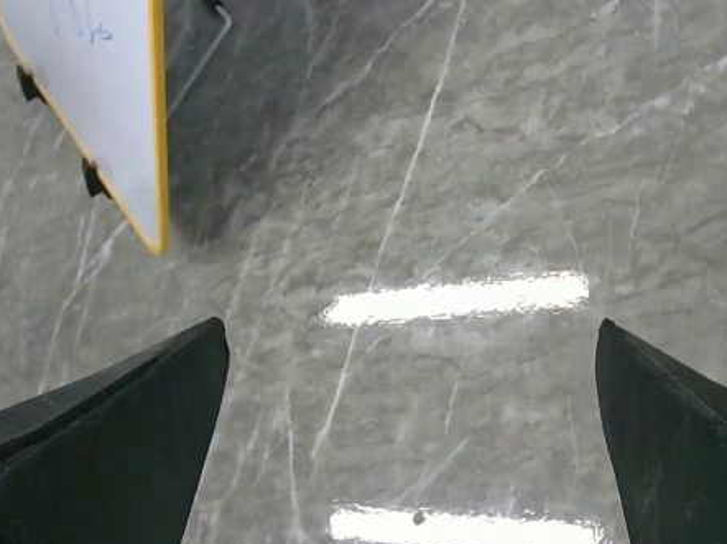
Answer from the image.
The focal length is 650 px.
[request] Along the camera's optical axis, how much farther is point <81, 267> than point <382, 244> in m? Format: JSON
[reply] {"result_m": 0.156}
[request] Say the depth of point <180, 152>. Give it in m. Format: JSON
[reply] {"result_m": 0.521}
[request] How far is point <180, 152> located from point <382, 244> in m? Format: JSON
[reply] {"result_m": 0.206}
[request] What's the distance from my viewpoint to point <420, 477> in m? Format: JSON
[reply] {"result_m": 0.372}
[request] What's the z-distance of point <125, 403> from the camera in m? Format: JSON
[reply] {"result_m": 0.108}
